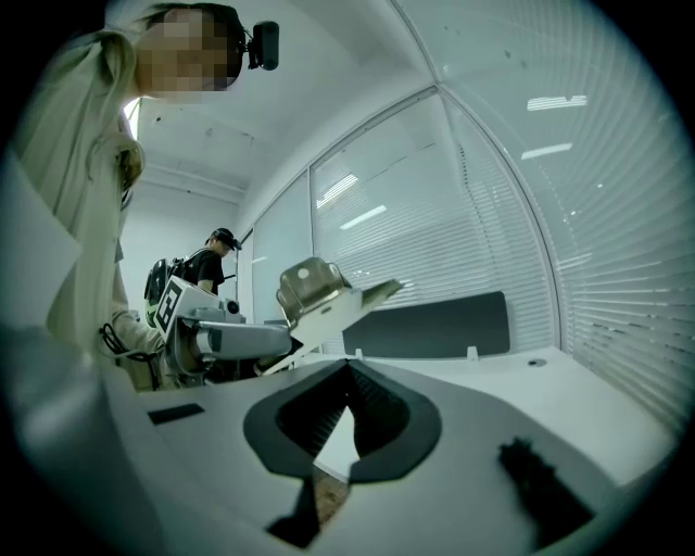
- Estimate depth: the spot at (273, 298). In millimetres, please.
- 1515 millimetres, roughly.
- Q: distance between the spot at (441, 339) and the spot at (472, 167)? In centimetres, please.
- Close to 85.1 centimetres.
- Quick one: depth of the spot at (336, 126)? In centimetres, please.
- The depth is 124.2 centimetres.
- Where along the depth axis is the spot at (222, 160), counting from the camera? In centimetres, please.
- Estimated at 201.6 centimetres.
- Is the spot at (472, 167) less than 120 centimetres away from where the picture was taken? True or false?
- True
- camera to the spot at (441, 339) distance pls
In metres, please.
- Around 0.614 metres.
